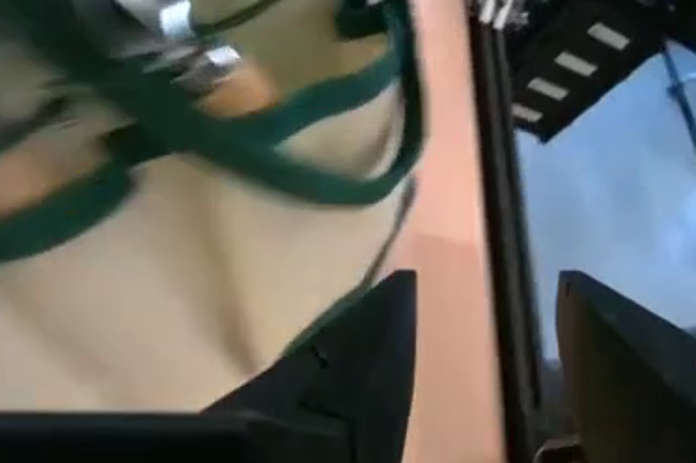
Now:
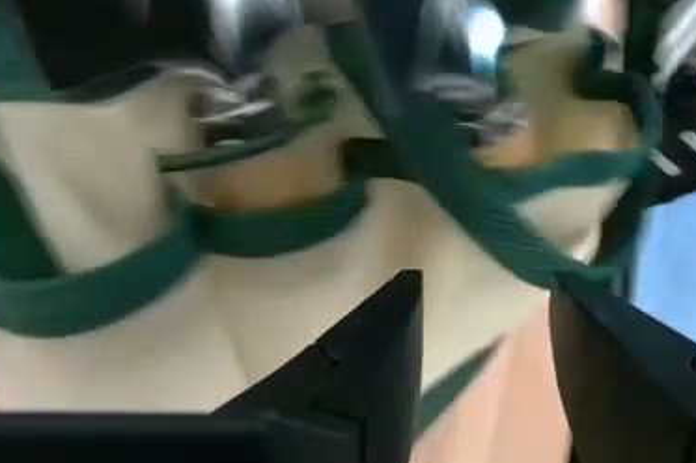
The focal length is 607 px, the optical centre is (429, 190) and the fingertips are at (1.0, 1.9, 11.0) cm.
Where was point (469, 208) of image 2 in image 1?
[235, 157]
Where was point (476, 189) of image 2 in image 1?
[233, 139]
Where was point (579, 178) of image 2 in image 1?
[339, 103]
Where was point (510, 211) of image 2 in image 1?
[282, 152]
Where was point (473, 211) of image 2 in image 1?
[241, 160]
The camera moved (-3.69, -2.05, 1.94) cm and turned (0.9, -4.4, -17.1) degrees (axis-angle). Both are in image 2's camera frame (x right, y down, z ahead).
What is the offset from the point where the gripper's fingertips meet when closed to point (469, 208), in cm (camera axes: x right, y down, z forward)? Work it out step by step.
Same point in image 1: (235, 157)
Lens distortion: small
Without the rotation = (235, 157) rotated by (-0.9, 4.4, 17.1) degrees = (301, 119)
Disparity in x = 301 - 469 = -168 px
Pixels from centre = 301 - 429 = -128 px
Depth = (focal length * move right - pixels from centre * move ahead) / disparity = (607 * (-3.69) - (-128) * 1.94) / (-168) = (-2239.83 - (-248.32)) / (-168) = -1991.51 / (-168) = 11.9 cm
Right of the camera = (x - centre x) * depth / focal length = (469 - 429) * 11.9 / 607 = 0.8 cm
Down from the camera = (y - centre y) * depth / focal length = (208 - 190) * 11.9 / 607 = 0.4 cm
Offset = (right, down, depth) - fingertips = (0.8, 0.4, 11.9) - (1.0, 1.9, 11.0) = (-0.2, -1.5, 0.9) cm
If I closed now, would that point be between the fingertips? maybe
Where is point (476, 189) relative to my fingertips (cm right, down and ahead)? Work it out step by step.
Same point in image 1: (233, 139)
Lens distortion: small
Without the rotation = (233, 139) rotated by (-0.9, 4.4, 17.1) degrees = (305, 102)
Disparity in x = 305 - 476 = -171 px
Pixels from centre = 305 - 429 = -124 px
Depth = (focal length * move right - pixels from centre * move ahead) / disparity = (607 * (-3.69) - (-124) * 1.94) / (-171) = (-2239.83 - (-240.56)) / (-171) = -1999.27 / (-171) = 11.7 cm
Right of the camera = (x - centre x) * depth / focal length = (476 - 429) * 11.7 / 607 = 0.9 cm
Down from the camera = (y - centre y) * depth / focal length = (189 - 190) * 11.7 / 607 = 0.0 cm
Offset = (right, down, depth) - fingertips = (0.9, 0.0, 11.7) - (1.0, 1.9, 11.0) = (-0.1, -1.9, 0.7) cm
If I closed now, would that point be between the fingertips? maybe
